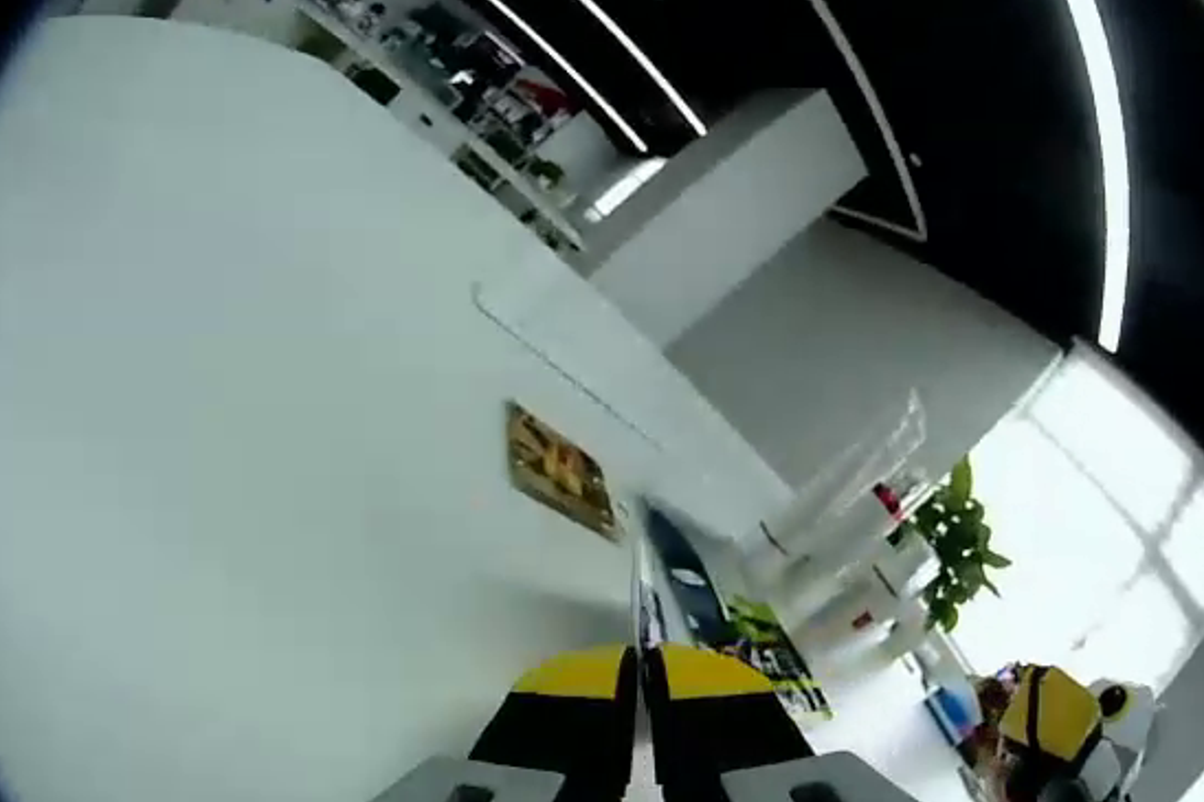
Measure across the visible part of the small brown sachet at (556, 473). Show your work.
Physical span ≈ 6.6 cm
Edge pixels: (507, 438), (614, 515)
Span in pixels = √((614 - 507)² + (515 - 438)²) = 132 px
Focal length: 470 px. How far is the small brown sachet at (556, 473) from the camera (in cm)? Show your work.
Distance = focal length × physical span / span in pixels = 470 × 6.6 / 132 = 23.5 cm
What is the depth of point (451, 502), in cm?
14.7
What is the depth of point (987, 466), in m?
1.906
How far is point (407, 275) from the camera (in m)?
0.278
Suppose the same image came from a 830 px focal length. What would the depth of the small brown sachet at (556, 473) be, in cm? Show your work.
Distance = focal length × physical span / span in pixels = 830 × 6.6 / 132 = 41.5 cm
